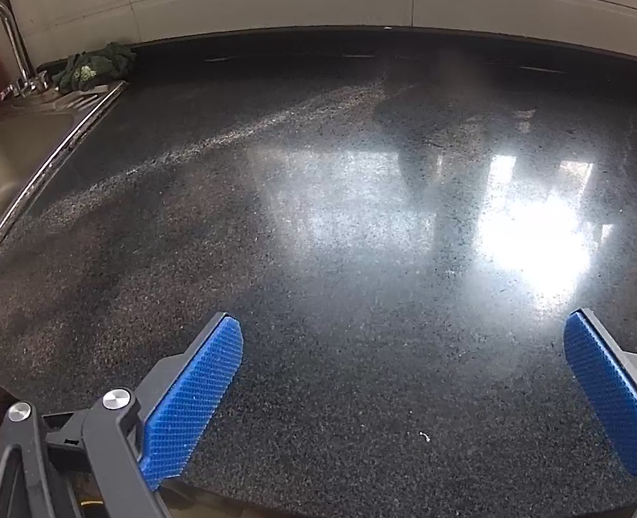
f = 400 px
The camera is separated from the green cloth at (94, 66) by 52.4 cm.
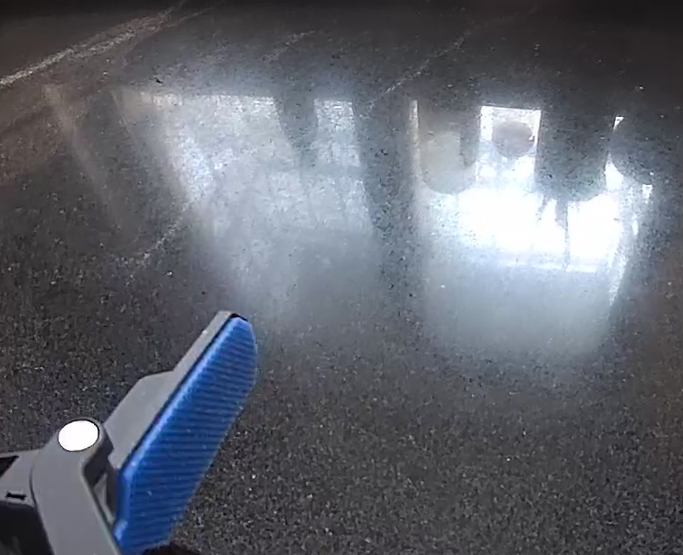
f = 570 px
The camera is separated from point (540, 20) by 42.2 cm.
